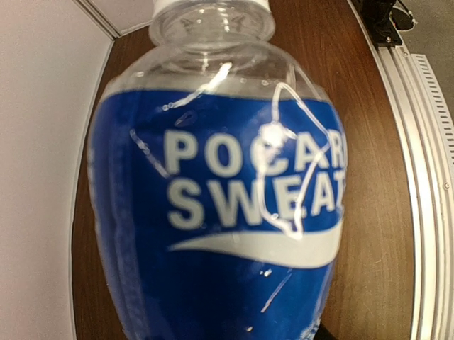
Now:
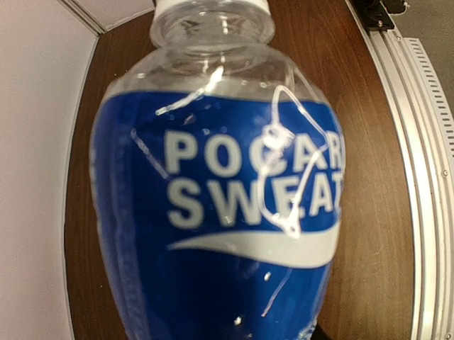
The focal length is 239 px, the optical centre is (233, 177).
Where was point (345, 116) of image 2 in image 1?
[352, 129]
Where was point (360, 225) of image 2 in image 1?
[364, 234]
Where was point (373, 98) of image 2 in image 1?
[379, 112]
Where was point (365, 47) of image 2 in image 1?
[374, 62]
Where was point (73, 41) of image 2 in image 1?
[88, 43]
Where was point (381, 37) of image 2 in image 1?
[389, 53]
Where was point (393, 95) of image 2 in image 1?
[399, 109]
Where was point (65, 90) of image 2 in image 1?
[79, 91]
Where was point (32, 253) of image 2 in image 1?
[40, 249]
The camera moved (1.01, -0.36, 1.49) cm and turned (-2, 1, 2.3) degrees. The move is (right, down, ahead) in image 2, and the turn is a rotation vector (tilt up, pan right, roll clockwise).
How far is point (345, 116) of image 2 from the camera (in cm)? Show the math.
Same point in image 1: (352, 129)
Lens distortion: too large to triangulate
Depth by eye ≈ 35.0 cm
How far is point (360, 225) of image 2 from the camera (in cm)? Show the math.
Same point in image 1: (364, 234)
Lens distortion: too large to triangulate
Depth by eye ≈ 31.1 cm
